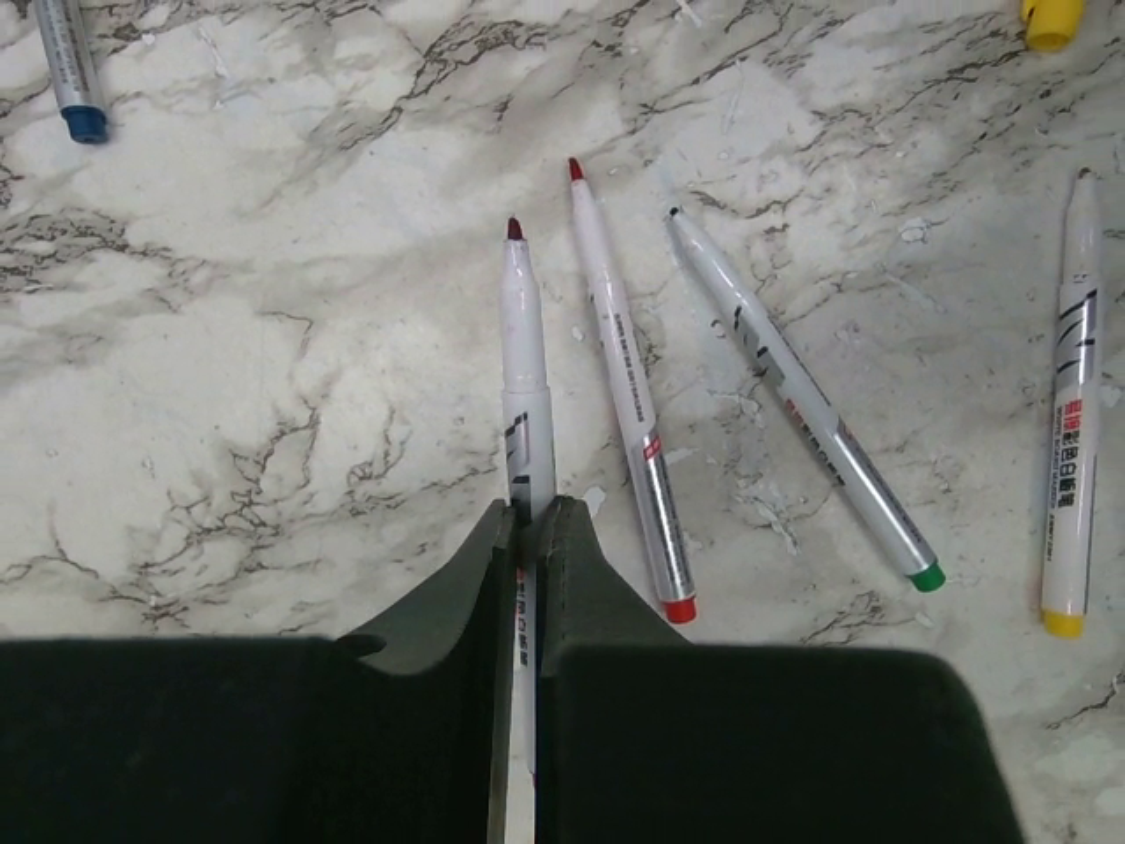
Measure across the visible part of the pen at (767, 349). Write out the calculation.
Actual span: about 13.0 cm
Edges: (671, 210), (934, 590)
Span in pixels = sqrt((934 - 671)^2 + (590 - 210)^2) = 462 px
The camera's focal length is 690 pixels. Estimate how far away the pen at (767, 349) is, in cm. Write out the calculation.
Distance = focal length * actual span / span in pixels = 690 * 13.0 / 462 = 19.4 cm
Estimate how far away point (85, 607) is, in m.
0.217
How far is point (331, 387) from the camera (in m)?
0.206
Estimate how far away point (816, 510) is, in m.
0.202
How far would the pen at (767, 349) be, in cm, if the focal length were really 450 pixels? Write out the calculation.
Distance = focal length * actual span / span in pixels = 450 * 13.0 / 462 = 12.7 cm
